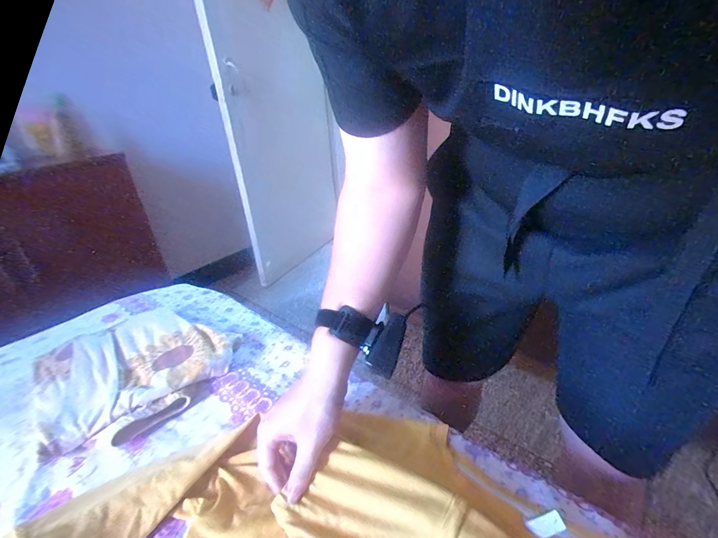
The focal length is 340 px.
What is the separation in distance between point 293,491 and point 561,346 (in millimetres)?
485

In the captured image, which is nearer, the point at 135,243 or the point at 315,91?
the point at 135,243

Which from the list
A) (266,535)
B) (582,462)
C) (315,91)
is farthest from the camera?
(315,91)

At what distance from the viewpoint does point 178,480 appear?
1.294ft

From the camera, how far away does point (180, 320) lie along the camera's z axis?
722mm

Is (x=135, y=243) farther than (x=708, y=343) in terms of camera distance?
Yes

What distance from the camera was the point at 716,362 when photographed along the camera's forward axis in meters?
0.479

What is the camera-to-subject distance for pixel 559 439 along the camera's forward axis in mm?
547

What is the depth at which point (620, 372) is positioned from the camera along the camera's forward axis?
543 millimetres

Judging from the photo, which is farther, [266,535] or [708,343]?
[708,343]

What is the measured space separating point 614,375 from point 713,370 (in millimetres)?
115

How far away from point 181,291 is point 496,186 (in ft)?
2.657

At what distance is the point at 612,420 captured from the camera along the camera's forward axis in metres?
0.530

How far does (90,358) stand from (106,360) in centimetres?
3.7

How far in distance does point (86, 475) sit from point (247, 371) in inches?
9.28

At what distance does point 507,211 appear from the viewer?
1.965 feet

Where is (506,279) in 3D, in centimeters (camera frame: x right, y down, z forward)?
(26.6, 1.9, 61.7)

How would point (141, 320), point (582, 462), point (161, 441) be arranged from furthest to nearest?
point (141, 320), point (582, 462), point (161, 441)

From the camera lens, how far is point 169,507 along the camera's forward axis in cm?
37.7

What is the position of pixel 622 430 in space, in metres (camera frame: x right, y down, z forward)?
(0.400, 0.245, 0.519)

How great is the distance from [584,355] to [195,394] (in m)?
0.637

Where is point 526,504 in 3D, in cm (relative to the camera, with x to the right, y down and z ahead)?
(18.5, 26.1, 37.9)

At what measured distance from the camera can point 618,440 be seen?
20.32 inches
